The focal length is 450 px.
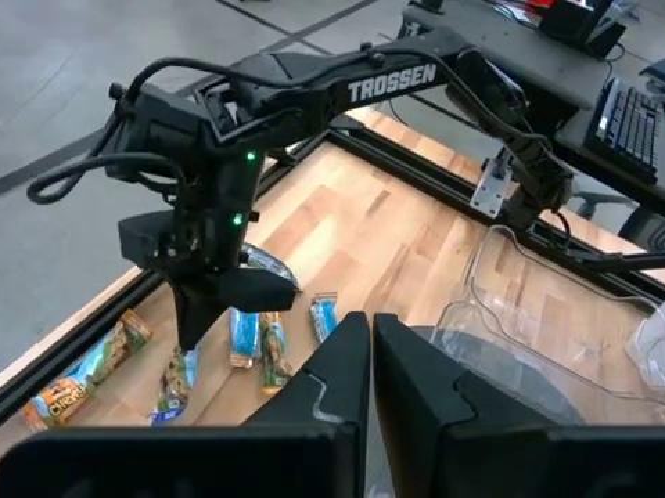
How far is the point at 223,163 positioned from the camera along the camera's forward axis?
0.368 metres

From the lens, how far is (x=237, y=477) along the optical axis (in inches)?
1.40

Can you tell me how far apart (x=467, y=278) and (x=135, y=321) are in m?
0.460

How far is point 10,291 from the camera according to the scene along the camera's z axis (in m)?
1.353

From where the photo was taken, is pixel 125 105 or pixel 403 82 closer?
pixel 125 105

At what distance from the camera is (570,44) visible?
1.109 m

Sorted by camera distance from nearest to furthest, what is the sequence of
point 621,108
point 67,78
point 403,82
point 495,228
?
point 403,82 < point 495,228 < point 621,108 < point 67,78

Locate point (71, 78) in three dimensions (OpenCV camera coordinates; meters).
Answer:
(-1.242, -0.814, 2.114)

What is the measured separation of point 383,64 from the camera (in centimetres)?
40.3

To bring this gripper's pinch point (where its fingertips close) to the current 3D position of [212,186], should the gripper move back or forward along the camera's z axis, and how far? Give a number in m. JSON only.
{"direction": "forward", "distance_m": 0.264}

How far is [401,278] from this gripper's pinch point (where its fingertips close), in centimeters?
53.6

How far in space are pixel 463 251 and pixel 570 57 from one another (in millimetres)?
676

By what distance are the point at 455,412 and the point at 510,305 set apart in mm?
650

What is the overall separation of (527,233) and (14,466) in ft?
2.672

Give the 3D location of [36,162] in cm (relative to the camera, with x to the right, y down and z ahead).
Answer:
(-114.6, -33.5, 171.8)

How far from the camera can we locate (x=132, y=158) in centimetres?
32.4

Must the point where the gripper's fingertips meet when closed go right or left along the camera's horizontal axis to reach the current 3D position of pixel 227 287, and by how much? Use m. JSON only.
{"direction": "left", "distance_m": 0.097}

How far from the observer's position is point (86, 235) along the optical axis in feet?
5.099

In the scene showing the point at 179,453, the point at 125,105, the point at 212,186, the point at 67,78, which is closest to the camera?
the point at 179,453

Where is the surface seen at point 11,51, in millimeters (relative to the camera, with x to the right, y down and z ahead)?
(-1540, -948, 2129)

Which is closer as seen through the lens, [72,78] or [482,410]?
[482,410]

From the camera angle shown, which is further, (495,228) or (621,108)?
(621,108)

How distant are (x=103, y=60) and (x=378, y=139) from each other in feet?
6.754

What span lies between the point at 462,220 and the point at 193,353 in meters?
0.500

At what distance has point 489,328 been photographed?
2.031 feet

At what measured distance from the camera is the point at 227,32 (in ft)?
9.219

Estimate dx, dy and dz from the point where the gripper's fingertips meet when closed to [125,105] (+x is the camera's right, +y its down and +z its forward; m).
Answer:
(-0.165, -0.128, 0.225)
